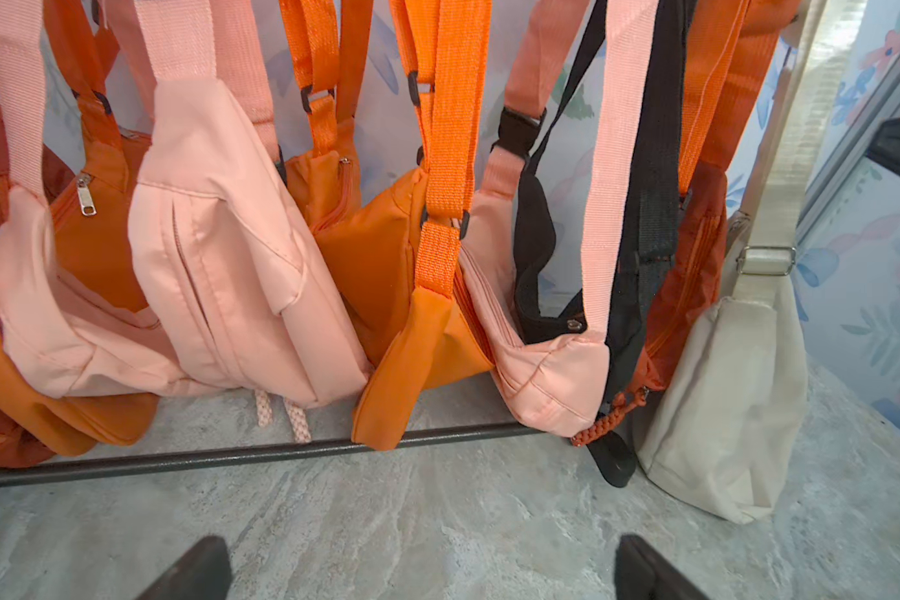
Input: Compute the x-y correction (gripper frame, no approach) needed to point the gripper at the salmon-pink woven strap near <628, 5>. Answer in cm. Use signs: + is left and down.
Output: [-10.2, -11.5]
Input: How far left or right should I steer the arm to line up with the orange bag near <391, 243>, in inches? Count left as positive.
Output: 0.8
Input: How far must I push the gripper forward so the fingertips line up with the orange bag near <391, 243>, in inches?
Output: 7.5
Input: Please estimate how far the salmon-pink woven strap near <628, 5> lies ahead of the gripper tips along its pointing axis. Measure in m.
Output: 0.192
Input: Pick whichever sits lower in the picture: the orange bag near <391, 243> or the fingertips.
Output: the fingertips
